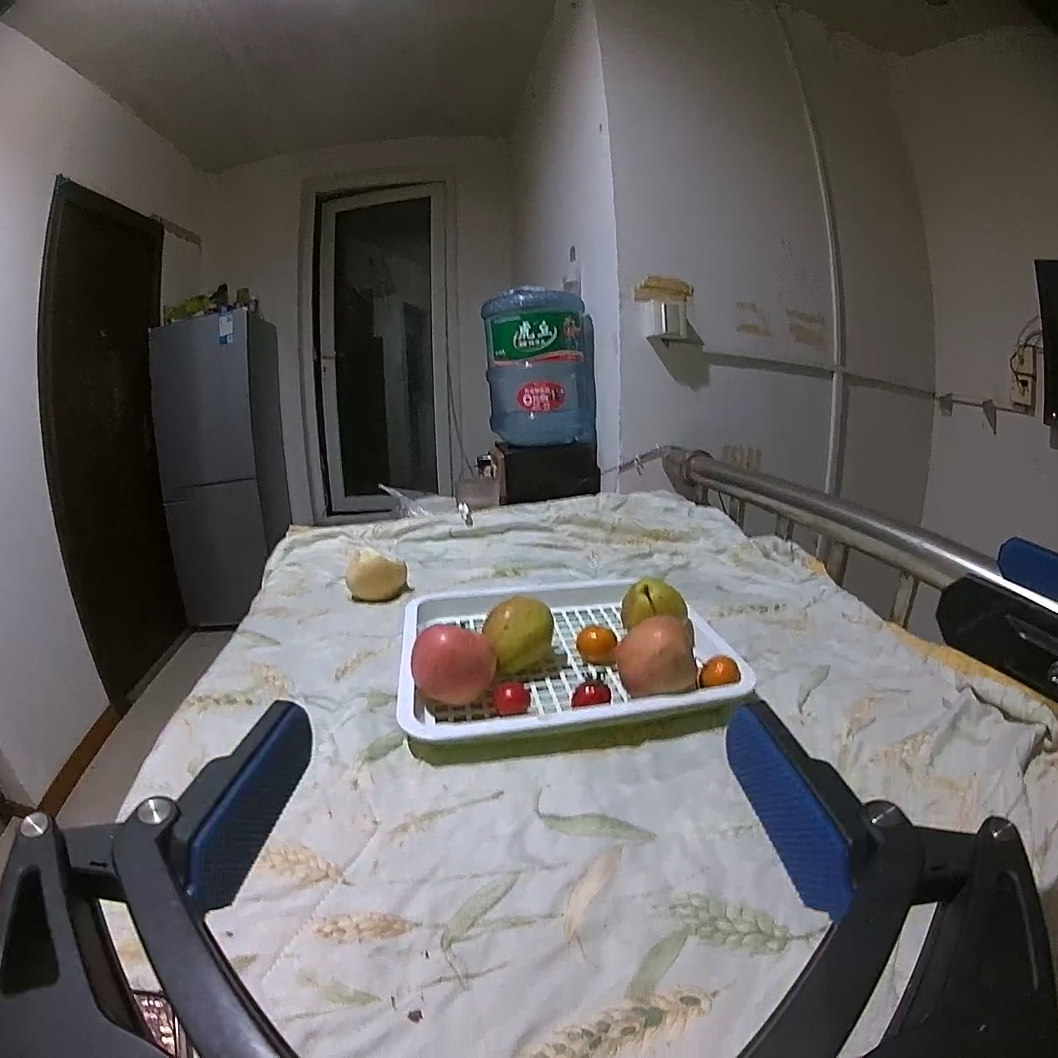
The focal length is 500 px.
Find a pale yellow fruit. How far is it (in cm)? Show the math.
Location: (375, 574)
Opposite edges: (345, 575), (408, 575)
Apparent span = 408 - 345 = 63 px
True span ≈ 8.5 cm
Distance = focal length × true span / apparent span = 500 × 8.5 / 63 = 67.5 cm
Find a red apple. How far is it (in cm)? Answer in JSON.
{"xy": [452, 664], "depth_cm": 39.8}
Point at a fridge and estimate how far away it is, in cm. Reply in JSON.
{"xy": [216, 465], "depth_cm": 185.3}
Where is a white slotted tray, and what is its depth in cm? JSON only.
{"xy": [737, 682], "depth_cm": 41.2}
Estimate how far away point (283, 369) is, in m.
2.296
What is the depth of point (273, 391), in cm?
214.9
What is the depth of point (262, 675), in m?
0.467
